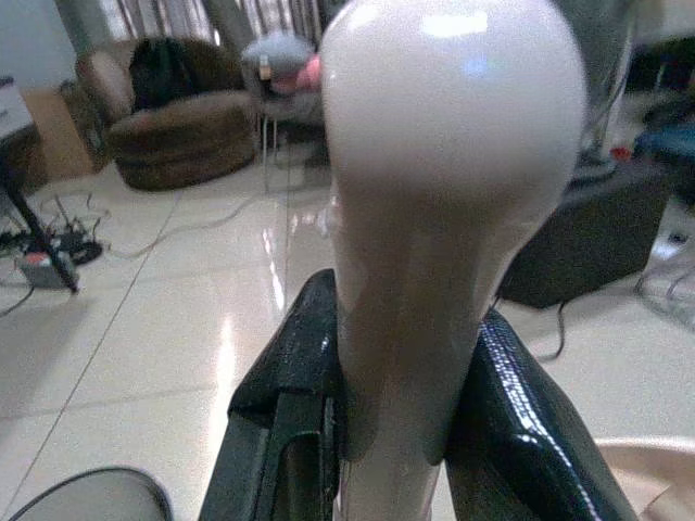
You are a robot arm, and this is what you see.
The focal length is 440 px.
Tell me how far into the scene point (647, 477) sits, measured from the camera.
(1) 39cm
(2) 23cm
1
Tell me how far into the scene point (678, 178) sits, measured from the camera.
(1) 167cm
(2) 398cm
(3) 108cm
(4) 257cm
3
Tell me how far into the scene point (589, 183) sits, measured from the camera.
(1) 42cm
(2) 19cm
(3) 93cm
3
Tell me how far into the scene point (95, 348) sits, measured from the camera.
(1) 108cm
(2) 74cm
1
